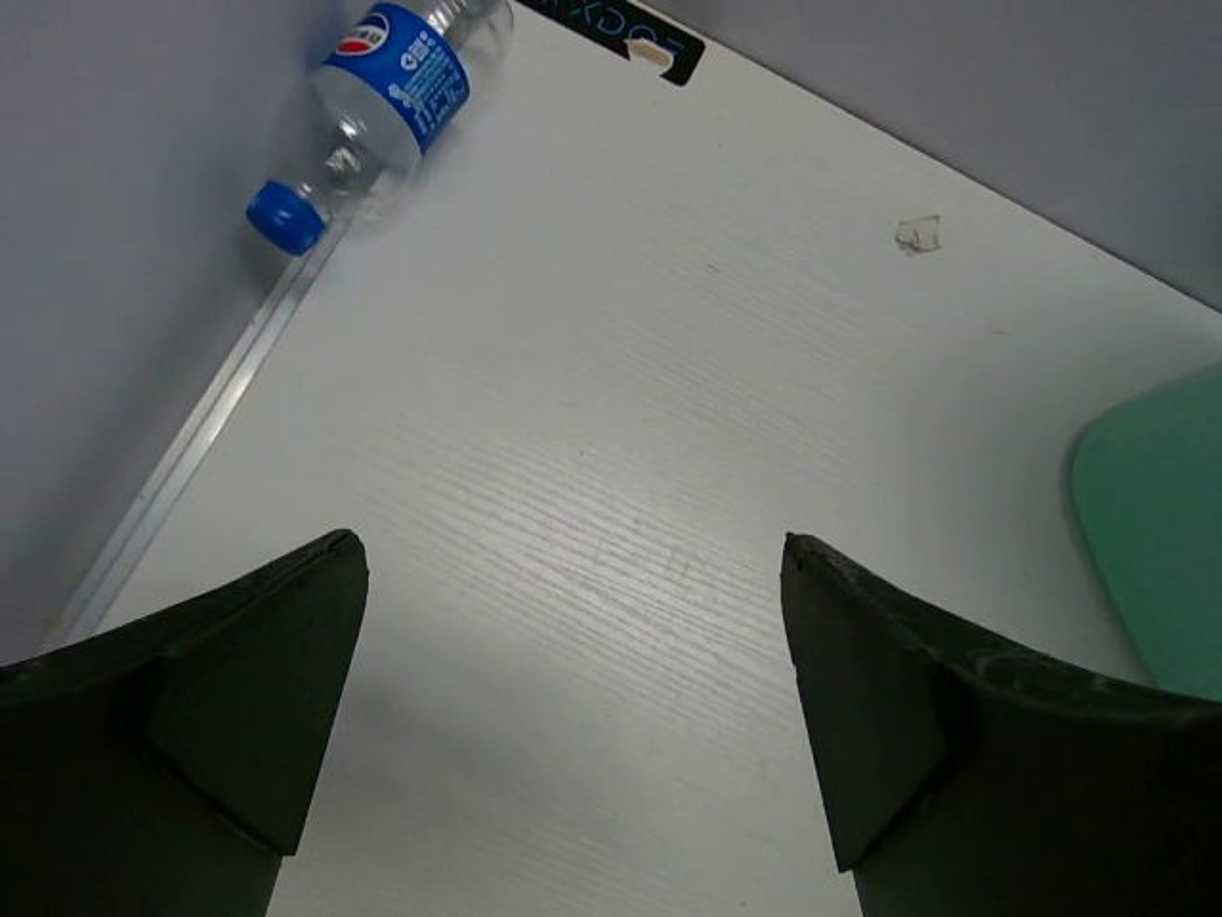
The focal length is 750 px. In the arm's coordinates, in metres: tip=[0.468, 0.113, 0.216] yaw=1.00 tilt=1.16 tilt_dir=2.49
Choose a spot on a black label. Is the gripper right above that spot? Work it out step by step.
Black label: at (604, 29)
Spot straight below the gripper: (507, 616)
Offset right in the image ≈ 0.041 m
Offset up in the image ≈ 0.314 m
Image right, in the arm's axes = (cos(yaw), sin(yaw)) = (cos(1.00), sin(1.00)) = (0.540, 0.841)
Image up, in the arm's axes = (-sin(yaw), cos(yaw)) = (-0.841, 0.540)
Move = offset right × image right + offset up × image up = 0.041 × (0.540, 0.841) + 0.314 × (-0.841, 0.540) = (-0.242, 0.204) m
Target = tip + move = (0.468, 0.113) + (-0.242, 0.204) = (0.226, 0.317) m
Length of the move = √((-0.242)² + 0.204²) = 0.317 m
Lined up (within 0.02 m)? 0.317 ≥ 0.02, so no
